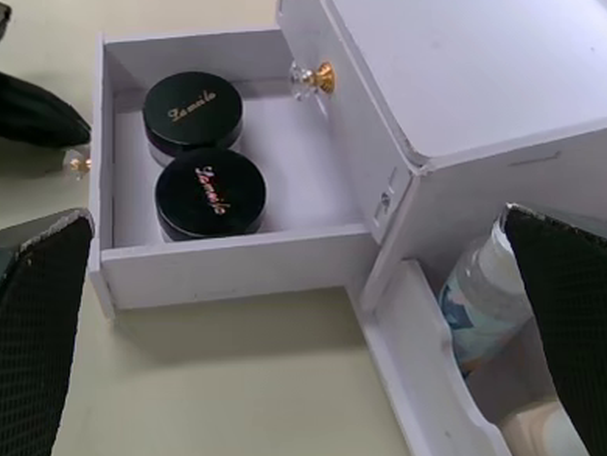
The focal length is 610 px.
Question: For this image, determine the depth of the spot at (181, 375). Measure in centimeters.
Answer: 28.0

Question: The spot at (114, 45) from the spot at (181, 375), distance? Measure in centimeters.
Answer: 17.4

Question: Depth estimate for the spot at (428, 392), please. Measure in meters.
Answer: 0.255

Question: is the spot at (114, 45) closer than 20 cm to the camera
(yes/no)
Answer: no

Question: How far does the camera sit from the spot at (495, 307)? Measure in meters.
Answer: 0.220

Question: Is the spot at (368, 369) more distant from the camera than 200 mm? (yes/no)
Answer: yes

